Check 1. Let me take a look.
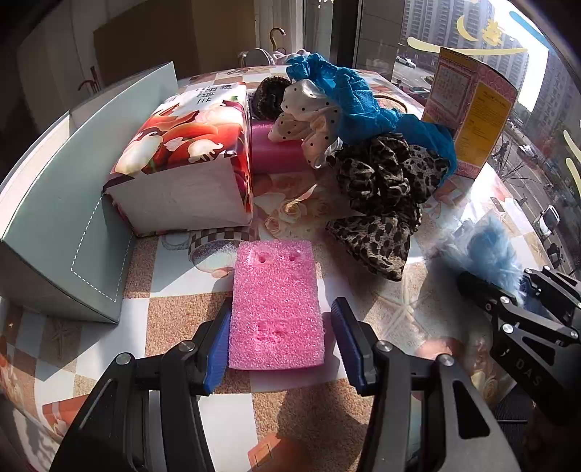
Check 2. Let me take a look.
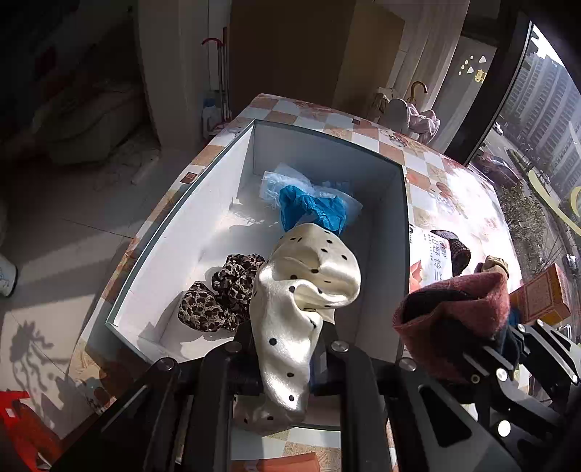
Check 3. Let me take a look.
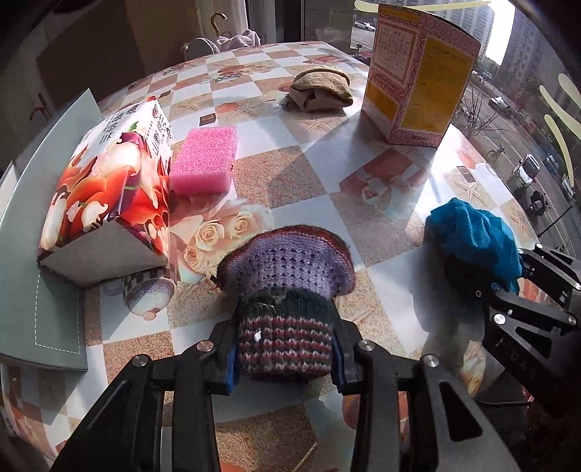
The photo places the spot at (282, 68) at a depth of 30.2 cm.
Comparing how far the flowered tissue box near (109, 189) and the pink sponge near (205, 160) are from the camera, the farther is the pink sponge.
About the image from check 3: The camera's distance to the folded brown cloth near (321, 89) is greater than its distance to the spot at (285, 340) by 13.1 cm.
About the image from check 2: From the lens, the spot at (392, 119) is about 71.3 cm away.
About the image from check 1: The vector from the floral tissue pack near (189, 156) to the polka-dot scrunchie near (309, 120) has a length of 9.5 cm.
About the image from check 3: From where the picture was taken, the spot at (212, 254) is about 14.4 cm away.
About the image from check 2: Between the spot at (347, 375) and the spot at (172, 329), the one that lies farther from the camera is the spot at (172, 329).
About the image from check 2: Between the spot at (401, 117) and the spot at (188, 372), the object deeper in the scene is the spot at (401, 117).
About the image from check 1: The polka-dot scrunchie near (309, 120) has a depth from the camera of 14.8 cm.
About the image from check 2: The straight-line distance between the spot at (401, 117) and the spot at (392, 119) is 4.4 cm.
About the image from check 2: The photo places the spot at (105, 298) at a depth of 20.7 cm.
